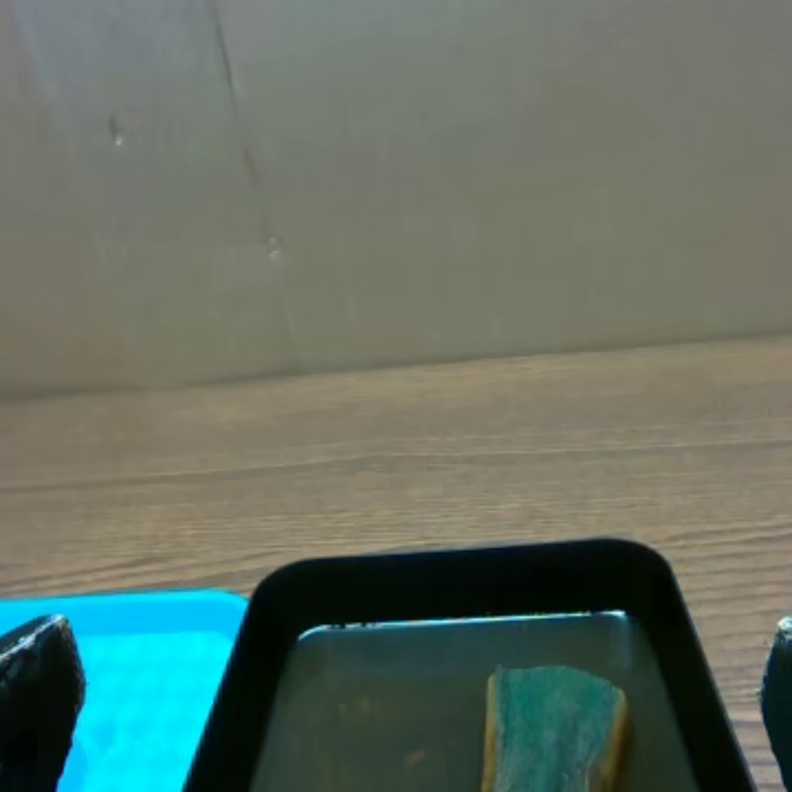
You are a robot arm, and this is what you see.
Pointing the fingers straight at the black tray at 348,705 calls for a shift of 3.1 cm to the left and 18.1 cm down.
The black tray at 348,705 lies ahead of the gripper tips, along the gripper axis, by 15.4 cm.
